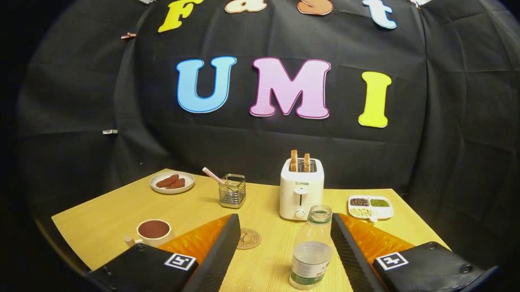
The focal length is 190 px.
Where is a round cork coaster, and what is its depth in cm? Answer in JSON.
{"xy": [249, 240], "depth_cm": 37.6}
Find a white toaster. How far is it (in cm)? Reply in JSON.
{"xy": [302, 185], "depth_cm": 48.3}
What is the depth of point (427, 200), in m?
0.767
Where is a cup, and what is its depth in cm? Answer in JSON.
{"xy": [154, 231], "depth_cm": 27.3}
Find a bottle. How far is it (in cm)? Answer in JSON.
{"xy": [312, 245], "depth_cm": 20.9}
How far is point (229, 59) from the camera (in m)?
0.775
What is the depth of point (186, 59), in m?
0.776
